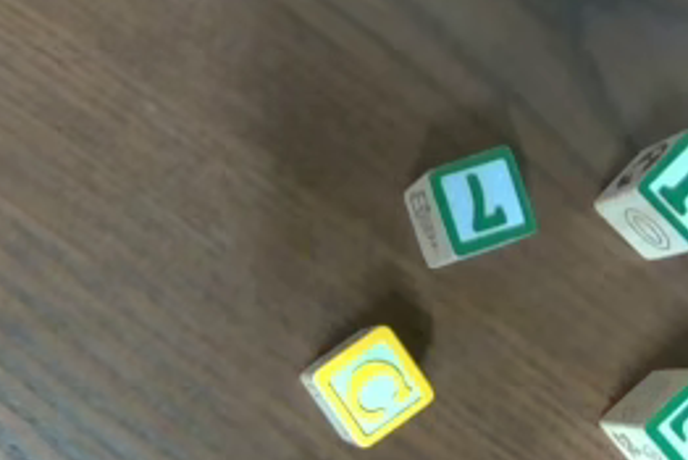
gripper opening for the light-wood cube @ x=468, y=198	1.5 inches
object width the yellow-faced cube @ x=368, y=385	1.3 inches
